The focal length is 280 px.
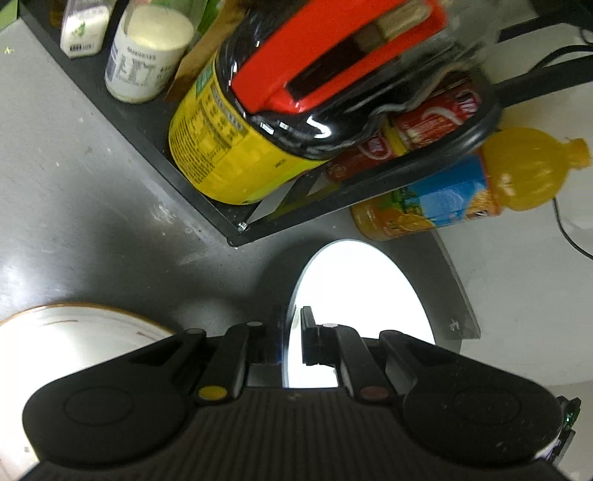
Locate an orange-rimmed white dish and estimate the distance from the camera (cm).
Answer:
[74, 333], 11.1 cm

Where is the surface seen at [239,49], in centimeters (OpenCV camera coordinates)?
(-2.5, -9.3, 10.4)

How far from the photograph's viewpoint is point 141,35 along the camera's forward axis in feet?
0.357

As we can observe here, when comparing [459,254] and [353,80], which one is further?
[459,254]

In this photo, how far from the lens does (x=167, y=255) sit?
0.174 meters

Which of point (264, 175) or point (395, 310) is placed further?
point (395, 310)

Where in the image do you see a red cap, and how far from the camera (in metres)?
(272, 69), 0.092 metres

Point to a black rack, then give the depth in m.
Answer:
(155, 144), 0.157 m

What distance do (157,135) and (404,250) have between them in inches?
13.39

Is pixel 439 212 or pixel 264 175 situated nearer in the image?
pixel 264 175

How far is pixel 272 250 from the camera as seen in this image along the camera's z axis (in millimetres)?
231

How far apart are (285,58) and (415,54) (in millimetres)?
52

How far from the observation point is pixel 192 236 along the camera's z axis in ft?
0.616

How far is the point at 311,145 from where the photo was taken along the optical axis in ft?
0.412

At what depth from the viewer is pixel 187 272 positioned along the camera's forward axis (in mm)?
181

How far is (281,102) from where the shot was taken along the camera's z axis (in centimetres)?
10.9

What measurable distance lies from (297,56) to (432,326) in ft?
1.496

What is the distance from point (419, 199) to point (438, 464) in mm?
244

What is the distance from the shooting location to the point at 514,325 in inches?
16.91

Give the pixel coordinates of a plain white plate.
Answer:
[359, 292]

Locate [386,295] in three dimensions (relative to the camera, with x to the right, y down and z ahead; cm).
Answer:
(7.7, 3.9, 21.9)
